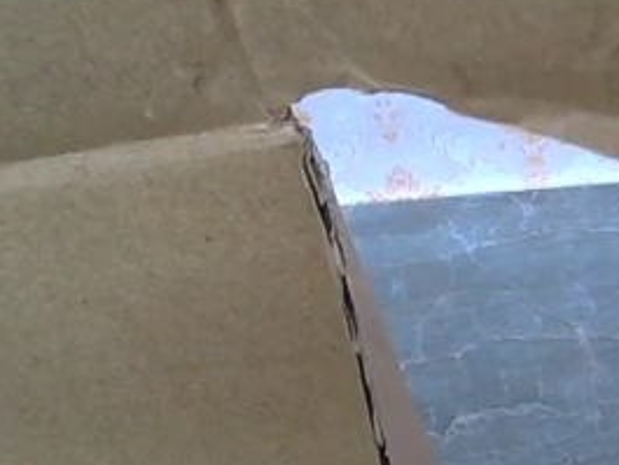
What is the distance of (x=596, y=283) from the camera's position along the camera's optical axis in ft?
1.225

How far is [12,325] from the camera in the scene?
10.3 cm

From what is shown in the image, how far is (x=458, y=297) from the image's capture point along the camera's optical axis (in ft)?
1.283

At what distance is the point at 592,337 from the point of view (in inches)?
13.67

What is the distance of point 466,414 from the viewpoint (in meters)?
0.333

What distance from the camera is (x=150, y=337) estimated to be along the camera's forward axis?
9.9cm

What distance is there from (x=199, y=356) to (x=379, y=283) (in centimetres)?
31.9

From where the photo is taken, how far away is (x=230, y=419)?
105 millimetres

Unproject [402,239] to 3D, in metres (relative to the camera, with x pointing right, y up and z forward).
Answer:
(0.045, -0.004, 0.438)

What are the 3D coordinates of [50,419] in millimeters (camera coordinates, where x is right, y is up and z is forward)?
(-30, -22, 113)

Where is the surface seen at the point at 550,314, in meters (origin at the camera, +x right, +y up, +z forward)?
(0.099, -0.033, 0.366)

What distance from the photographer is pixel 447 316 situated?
383 mm

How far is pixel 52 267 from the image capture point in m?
0.095

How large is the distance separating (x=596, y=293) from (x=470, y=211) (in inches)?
3.59
